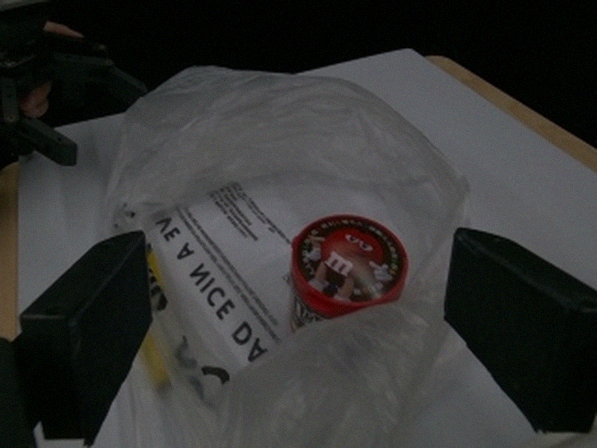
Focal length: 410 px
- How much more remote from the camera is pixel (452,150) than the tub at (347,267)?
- 198 mm
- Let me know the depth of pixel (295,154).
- 357 mm
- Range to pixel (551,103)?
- 1484 mm
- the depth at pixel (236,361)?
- 260 mm
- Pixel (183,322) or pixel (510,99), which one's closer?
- Pixel (183,322)
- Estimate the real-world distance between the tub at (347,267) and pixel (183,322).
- 126 mm
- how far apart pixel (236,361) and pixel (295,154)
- 183 mm
